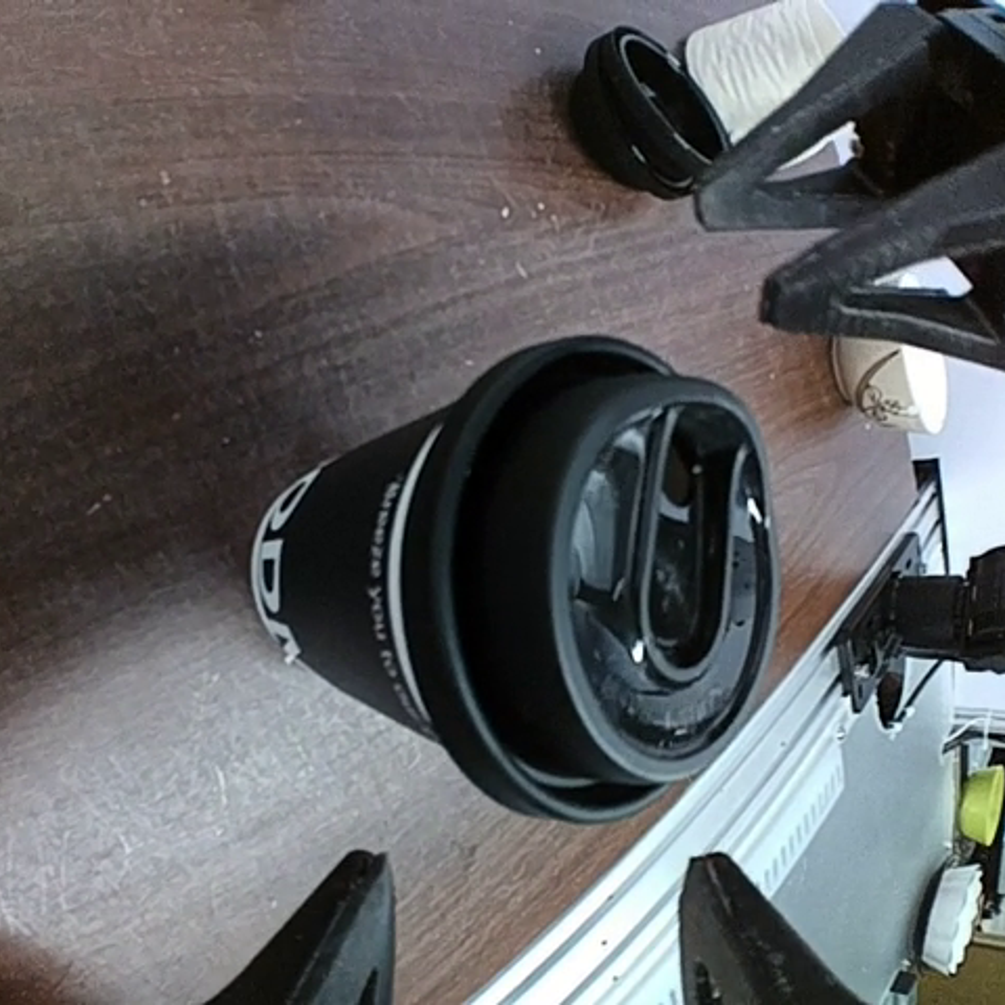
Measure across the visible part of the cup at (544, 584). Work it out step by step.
Physical size: about 7.1 cm
Edges: (444, 409), (662, 791)
Size in pixels = sqrt((662 - 444)^2 + (791 - 409)^2) = 440 px
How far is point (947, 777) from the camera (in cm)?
69.3
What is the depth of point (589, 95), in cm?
27.0
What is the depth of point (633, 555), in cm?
10.8
